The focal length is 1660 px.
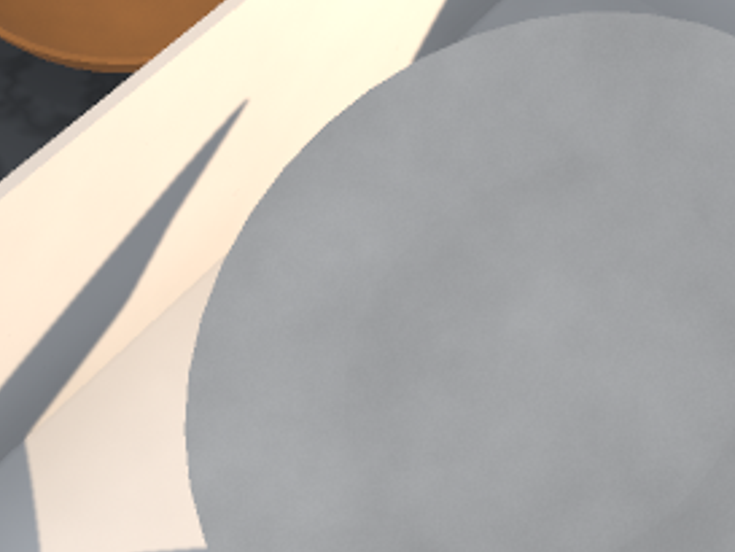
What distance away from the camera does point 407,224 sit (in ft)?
1.61

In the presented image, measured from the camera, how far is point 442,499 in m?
0.45

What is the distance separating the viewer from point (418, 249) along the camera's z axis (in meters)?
0.49

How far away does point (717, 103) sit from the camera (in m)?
0.45

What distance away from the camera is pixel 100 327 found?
52.2 centimetres

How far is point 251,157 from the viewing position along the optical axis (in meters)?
0.54

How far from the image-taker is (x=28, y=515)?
1.664 feet

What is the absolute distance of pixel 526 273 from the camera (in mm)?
468
